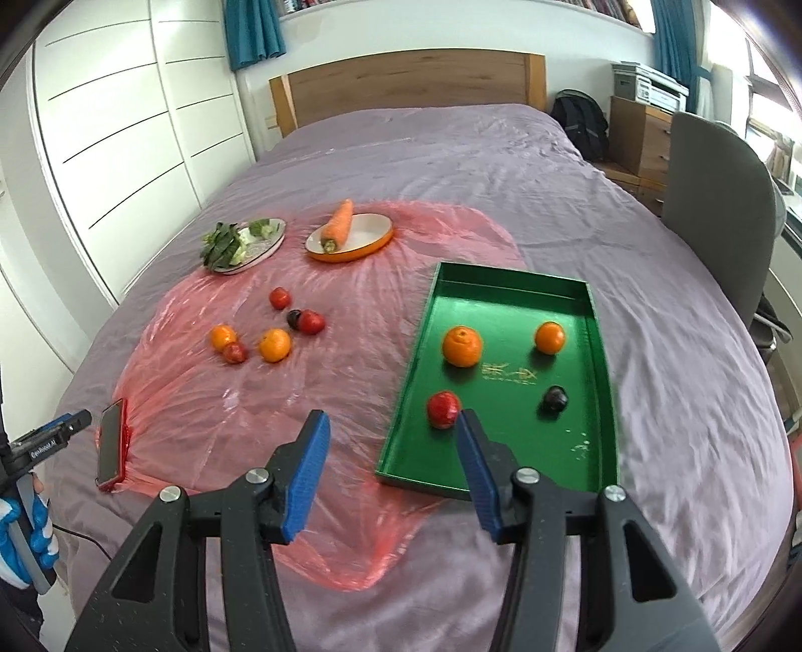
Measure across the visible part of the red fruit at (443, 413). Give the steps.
Actual size ≈ 3.7 cm
Edge pixels: (443, 390), (443, 429)
Apparent size = 429 − 390 = 39 px
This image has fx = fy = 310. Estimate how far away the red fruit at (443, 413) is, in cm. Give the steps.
Depth = focal length × actual size ÷ apparent size = 310 × 3.7 ÷ 39 = 29.4 cm
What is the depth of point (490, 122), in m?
1.066
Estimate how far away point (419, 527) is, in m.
0.218
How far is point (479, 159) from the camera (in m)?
0.849
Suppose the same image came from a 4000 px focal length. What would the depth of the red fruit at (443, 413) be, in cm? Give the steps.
Depth = focal length × actual size ÷ apparent size = 4000 × 3.7 ÷ 39 = 379.5 cm
